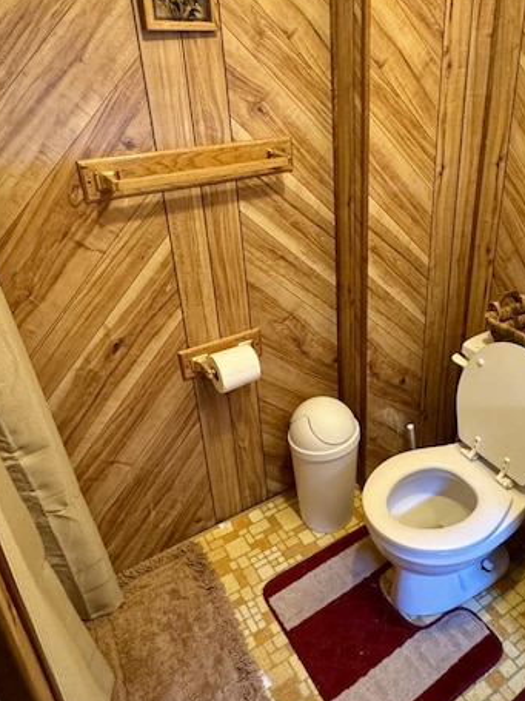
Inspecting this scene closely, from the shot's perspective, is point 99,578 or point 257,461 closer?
point 99,578

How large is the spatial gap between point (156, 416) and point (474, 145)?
4.64 ft

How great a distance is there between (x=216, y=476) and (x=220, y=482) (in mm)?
40

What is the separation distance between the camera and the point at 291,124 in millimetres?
1624

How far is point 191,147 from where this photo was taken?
1513 mm

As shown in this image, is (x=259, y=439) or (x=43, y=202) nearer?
(x=43, y=202)

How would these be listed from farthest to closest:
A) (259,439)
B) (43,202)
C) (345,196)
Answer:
(259,439)
(345,196)
(43,202)

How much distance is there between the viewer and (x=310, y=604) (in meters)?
1.82

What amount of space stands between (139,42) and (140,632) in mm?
1717

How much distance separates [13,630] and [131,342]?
1.07m

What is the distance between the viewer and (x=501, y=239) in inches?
72.5

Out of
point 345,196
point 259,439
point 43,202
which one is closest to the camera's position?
point 43,202

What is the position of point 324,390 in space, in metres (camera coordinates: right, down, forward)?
(0.26, 0.15, 2.11)

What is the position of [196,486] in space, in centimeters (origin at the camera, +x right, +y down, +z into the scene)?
(-22, 47, 201)

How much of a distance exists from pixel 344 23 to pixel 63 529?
1.65 metres

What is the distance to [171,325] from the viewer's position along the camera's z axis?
1.72 meters

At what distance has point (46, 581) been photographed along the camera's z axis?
1436mm

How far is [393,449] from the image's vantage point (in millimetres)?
2156

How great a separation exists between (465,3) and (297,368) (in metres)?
1.32

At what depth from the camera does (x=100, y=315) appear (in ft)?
5.27

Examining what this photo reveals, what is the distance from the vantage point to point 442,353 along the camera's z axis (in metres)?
2.08

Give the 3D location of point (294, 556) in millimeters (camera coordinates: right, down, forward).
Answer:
(134, 733, 1995)
